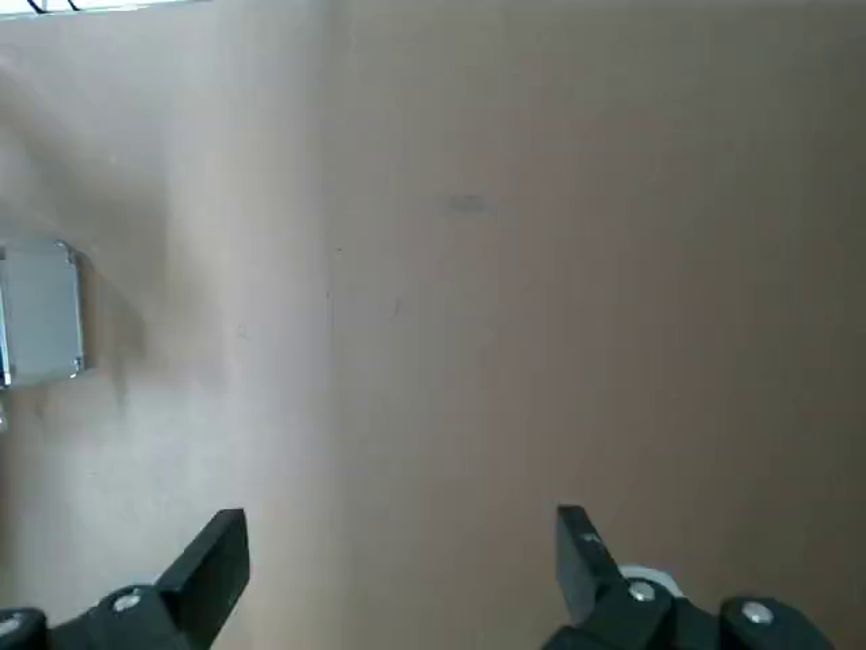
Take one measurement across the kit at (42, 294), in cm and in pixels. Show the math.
Actual span ≈ 15.8 cm
Opposite edges: (42, 240), (42, 381)
Apparent span = 381 - 240 = 141 px
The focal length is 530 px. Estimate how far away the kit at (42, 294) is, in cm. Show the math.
Distance from the camera = focal length · actual span / apparent span = 530 · 15.8 / 141 = 59.4 cm
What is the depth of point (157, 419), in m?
0.652
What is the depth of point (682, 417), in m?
0.625
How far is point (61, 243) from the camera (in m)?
0.642
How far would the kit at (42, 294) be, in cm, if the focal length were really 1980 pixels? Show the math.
Distance from the camera = focal length · actual span / apparent span = 1980 · 15.8 / 141 = 221.9 cm
